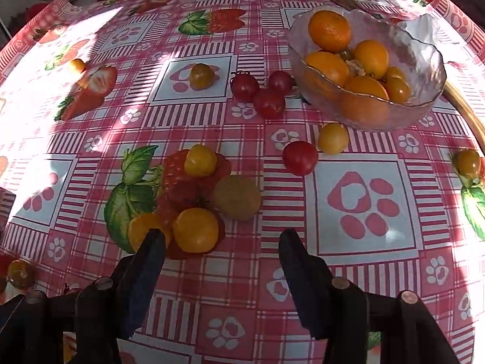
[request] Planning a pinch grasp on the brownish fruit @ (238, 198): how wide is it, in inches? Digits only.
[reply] 1
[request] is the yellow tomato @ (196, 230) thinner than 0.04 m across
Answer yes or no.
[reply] Yes
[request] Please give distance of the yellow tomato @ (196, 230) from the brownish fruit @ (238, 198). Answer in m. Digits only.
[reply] 0.03
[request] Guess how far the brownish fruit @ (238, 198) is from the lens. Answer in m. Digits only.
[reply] 0.13
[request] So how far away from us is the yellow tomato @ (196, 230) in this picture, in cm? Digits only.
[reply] 12
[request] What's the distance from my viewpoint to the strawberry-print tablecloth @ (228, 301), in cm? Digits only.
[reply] 12
